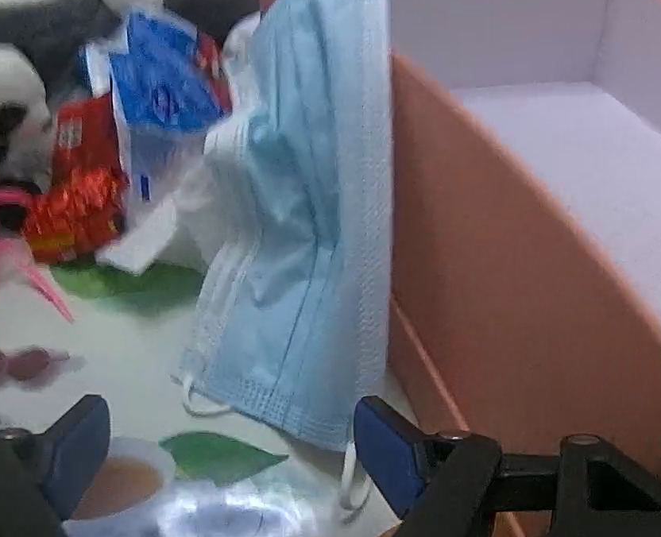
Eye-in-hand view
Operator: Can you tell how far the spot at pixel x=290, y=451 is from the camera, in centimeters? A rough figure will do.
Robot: 22 cm
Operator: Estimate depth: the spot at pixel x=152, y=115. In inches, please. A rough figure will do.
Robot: 11 in
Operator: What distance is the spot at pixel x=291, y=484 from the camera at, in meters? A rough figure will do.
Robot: 0.21 m
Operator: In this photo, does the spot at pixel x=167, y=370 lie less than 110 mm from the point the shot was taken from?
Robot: no
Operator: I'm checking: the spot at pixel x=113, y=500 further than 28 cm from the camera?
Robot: no
